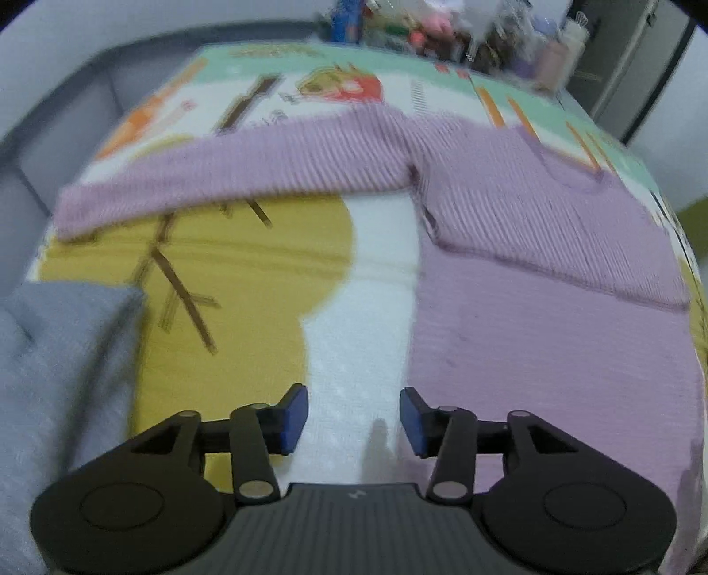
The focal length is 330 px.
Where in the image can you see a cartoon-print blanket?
(248, 265)

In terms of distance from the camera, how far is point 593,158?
0.47 meters

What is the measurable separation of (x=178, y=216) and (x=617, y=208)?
22.65 inches

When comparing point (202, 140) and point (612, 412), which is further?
point (202, 140)

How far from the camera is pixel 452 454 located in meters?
0.07

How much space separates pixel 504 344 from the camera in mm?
243

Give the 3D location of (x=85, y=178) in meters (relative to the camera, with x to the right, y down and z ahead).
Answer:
(-0.367, -0.179, 0.310)

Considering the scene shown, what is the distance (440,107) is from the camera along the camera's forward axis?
1.456ft

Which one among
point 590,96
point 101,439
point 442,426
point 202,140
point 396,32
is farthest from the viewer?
point 590,96

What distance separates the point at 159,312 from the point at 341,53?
609mm

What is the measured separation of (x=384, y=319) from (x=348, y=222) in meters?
0.10

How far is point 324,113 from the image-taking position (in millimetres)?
372

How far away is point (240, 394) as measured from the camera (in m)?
0.21

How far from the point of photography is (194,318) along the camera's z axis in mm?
228

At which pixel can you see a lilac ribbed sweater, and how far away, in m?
[508, 309], 0.259 m

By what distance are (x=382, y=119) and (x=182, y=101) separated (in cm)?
32.0

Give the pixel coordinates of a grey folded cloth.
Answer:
(58,354)

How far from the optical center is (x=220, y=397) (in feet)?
0.67

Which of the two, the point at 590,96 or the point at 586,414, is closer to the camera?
the point at 586,414

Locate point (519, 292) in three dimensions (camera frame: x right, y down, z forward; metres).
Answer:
(0.146, -0.016, 0.269)
